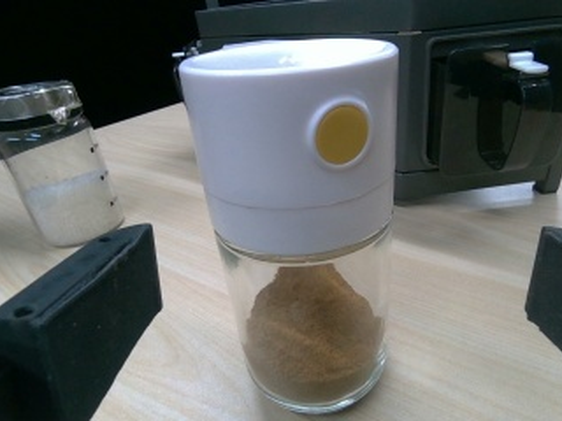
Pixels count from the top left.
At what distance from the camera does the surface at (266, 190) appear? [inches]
3.8

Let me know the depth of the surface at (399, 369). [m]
0.164

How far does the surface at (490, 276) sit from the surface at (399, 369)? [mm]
88

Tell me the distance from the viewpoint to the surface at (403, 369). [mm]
163

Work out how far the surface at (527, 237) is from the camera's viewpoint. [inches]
9.4

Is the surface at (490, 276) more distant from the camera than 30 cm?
nope

